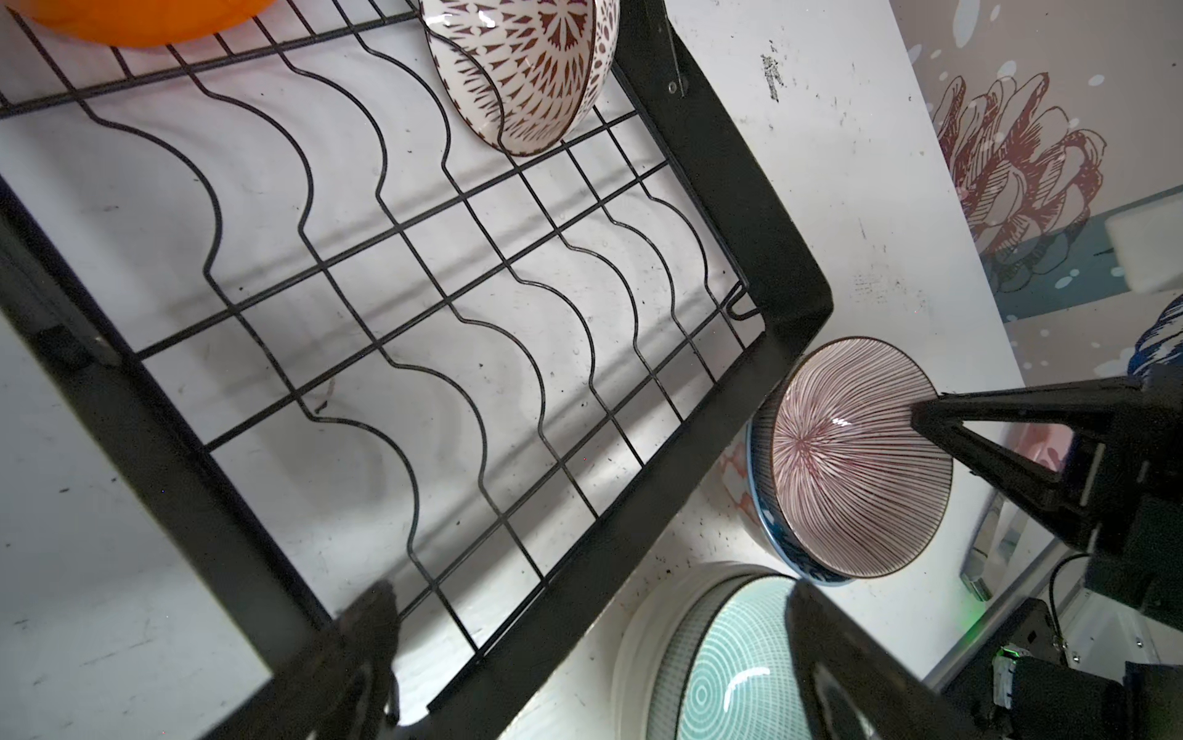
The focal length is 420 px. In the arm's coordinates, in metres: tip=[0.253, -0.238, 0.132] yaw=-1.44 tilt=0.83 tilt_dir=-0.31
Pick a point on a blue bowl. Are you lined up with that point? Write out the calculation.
Blue bowl: pixel (764, 512)
Where the gripper would land if it went straight down: (481, 540)
Gap right in the image ≈ 0.130 m
Gap up in the image ≈ 0.010 m
Image right, in the arm's axes = (cos(yaw), sin(yaw)) = (cos(-1.44), sin(-1.44)) = (0.130, -0.991)
Image up, in the arm's axes = (-sin(yaw), cos(yaw)) = (0.991, 0.130)
Move = gap right × image right + gap up × image up = 0.130 × (0.130, -0.991) + 0.010 × (0.991, 0.130) = (0.027, -0.128) m
New position = tip + move = (0.253, -0.238) + (0.027, -0.128) = (0.280, -0.366) m
Length of the move = √(0.027² + (-0.128)²) = 0.131 m
Lined up (within 0.02 m)? 0.131 ≥ 0.02, so no
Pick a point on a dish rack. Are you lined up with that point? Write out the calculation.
Dish rack: pixel (730, 192)
Where the gripper would land if it went straight down: (481, 540)
Gap right in the image ≈ 0.128 m
Gap up in the image ≈ 0.181 m
Image right, in the arm's axes = (cos(yaw), sin(yaw)) = (cos(-1.44), sin(-1.44)) = (0.130, -0.991)
Image up, in the arm's axes = (-sin(yaw), cos(yaw)) = (0.991, 0.130)
Move = gap right × image right + gap up × image up = 0.128 × (0.130, -0.991) + 0.181 × (0.991, 0.130) = (0.196, -0.103) m
New position = tip + move = (0.253, -0.238) + (0.196, -0.103) = (0.449, -0.341) m
Length of the move = √(0.196² + (-0.103)²) = 0.221 m
Lined up (within 0.02 m)? 0.221 ≥ 0.02, so no
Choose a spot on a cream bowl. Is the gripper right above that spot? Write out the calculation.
Cream bowl: pixel (647, 615)
Where the gripper would land if it went straight down: (481, 540)
Gap right in the image ≈ 0.073 m
Gap up in the image ≈ -0.032 m
Image right, in the arm's axes = (cos(yaw), sin(yaw)) = (cos(-1.44), sin(-1.44)) = (0.130, -0.991)
Image up, in the arm's axes = (-sin(yaw), cos(yaw)) = (0.991, 0.130)
Move = gap right × image right + gap up × image up = 0.073 × (0.130, -0.991) + (-0.032) × (0.991, 0.130) = (-0.022, -0.077) m
New position = tip + move = (0.253, -0.238) + (-0.022, -0.077) = (0.231, -0.315) m
Length of the move = √((-0.022)² + (-0.077)²) = 0.080 m
Lined up (within 0.02 m)? 0.080 ≥ 0.02, so no
